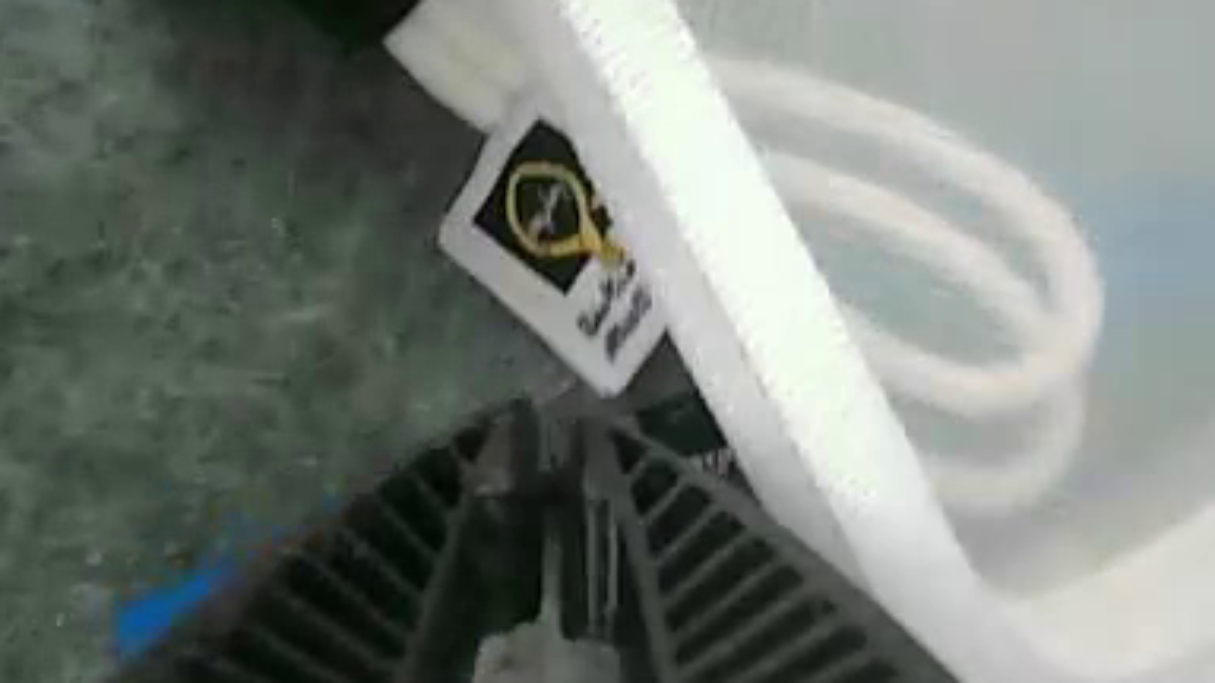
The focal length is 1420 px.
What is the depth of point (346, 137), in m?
0.17
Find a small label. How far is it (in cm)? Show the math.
Pixel: (533, 222)
Edges: (478, 166), (655, 343)
Size in pixels = √((655 - 478)² + (343 - 166)²) = 250 px
True size ≈ 3.0 cm
Distance = focal length × true size / size in pixels = 1420 × 3.0 / 250 = 17.0 cm
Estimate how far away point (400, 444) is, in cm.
16.5
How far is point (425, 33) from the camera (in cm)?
17.0
